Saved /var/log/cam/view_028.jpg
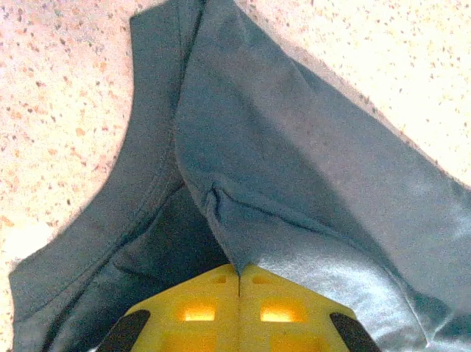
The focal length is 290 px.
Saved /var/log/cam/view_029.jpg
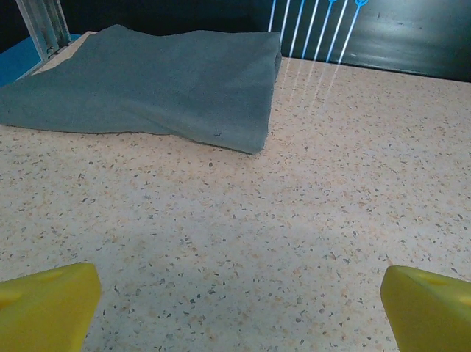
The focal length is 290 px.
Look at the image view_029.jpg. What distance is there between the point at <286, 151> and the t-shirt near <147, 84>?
140 mm.
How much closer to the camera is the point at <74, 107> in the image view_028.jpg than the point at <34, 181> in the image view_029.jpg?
69 mm.
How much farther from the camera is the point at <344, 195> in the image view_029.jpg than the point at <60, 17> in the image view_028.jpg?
98 mm.
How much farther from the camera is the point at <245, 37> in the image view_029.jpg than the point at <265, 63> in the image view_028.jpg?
184 mm.
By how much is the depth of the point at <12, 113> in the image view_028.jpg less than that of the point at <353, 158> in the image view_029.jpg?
131 mm.
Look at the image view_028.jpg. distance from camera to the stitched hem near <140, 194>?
162 mm.
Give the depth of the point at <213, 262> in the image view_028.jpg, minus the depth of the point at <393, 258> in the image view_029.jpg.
-27 mm.
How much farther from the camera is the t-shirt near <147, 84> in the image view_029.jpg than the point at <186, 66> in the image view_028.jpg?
99 mm.
